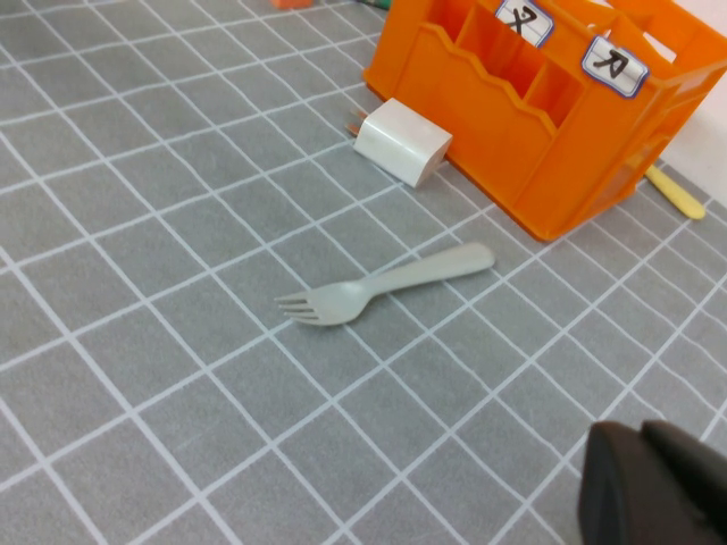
In camera coordinates, the pale-yellow knife at [676, 193] has a depth of 53.5 cm.
The surface at [317, 450] lies at roughly 30.0 cm from the camera.
From where the picture was taken, the surface at [157, 277] is about 33.4 cm away.
